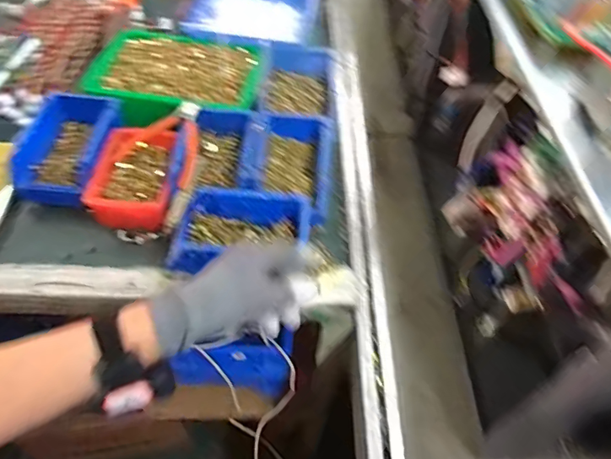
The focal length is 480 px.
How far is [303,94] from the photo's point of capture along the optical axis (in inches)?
30.81

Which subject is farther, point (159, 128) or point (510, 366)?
point (159, 128)

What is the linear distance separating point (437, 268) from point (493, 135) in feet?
0.610

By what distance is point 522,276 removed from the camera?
55.6 centimetres

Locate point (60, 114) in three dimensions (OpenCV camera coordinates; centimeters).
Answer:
(-34.4, -16.2, 67.6)

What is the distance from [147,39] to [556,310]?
2.419ft

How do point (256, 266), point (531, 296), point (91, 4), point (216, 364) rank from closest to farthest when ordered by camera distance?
point (256, 266) < point (531, 296) < point (216, 364) < point (91, 4)

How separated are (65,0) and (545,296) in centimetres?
98.3

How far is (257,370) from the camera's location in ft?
2.546

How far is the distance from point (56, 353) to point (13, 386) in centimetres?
3.4

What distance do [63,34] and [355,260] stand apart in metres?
0.677

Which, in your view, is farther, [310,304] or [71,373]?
[310,304]

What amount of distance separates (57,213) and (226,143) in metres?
0.244

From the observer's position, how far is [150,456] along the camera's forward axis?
1087 mm

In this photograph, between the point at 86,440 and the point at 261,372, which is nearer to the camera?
the point at 261,372

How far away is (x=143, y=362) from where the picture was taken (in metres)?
0.387

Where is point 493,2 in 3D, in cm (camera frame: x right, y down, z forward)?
(20.8, -25.2, 53.4)

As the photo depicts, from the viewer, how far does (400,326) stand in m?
0.643

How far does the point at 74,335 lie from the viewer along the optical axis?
372 mm

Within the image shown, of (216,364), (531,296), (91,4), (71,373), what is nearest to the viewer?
(71,373)

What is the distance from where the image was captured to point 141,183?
66.3 cm

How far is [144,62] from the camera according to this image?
770mm

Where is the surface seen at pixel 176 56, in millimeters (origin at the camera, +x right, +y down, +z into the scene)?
(-210, -283, 786)
